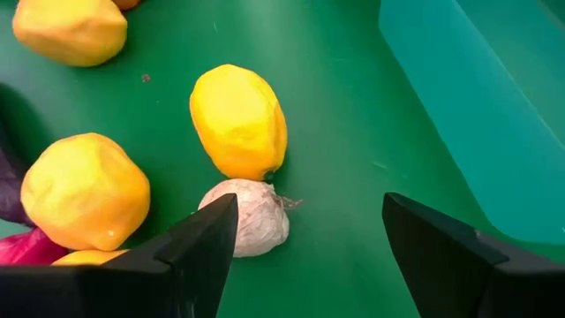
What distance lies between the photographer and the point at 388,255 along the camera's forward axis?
0.532 ft

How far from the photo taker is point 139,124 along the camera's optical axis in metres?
0.21

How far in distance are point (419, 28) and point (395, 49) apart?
0.04 metres

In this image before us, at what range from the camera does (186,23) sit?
237 mm

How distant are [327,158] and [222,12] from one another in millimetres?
155

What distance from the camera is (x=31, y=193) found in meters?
0.14

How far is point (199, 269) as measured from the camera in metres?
0.07

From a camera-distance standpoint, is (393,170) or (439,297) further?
(393,170)

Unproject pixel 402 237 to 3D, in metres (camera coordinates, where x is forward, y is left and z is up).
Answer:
(0.091, -0.039, -0.025)

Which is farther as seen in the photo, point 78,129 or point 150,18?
point 150,18

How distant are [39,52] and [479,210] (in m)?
0.31

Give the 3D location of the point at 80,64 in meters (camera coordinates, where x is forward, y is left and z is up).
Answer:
(0.215, 0.152, 0.072)

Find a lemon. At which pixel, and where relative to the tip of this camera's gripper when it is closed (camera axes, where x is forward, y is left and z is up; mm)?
(239, 119), offset (39, 32, 39)

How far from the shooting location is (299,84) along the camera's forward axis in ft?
0.68

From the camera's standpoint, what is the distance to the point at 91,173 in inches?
5.57

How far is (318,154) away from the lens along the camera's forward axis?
0.19 metres

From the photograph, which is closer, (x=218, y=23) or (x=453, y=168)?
(x=453, y=168)

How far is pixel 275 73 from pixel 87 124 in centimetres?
14.3
